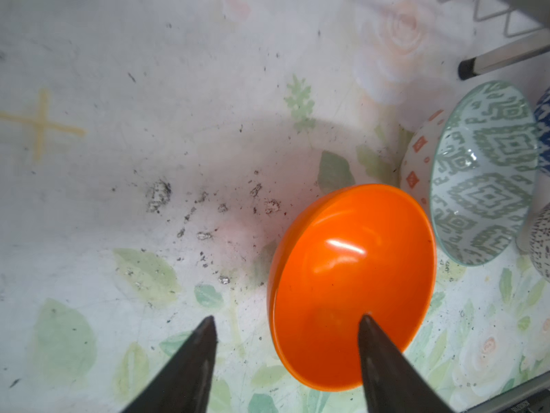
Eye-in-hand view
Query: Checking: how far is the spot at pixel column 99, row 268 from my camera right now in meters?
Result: 0.137
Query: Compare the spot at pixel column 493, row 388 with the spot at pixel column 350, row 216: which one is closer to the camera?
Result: spot at pixel column 350, row 216
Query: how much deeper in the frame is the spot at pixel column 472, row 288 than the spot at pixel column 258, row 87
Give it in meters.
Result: 0.112
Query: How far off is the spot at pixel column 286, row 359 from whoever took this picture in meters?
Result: 0.118
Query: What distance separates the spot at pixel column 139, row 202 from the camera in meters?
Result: 0.137
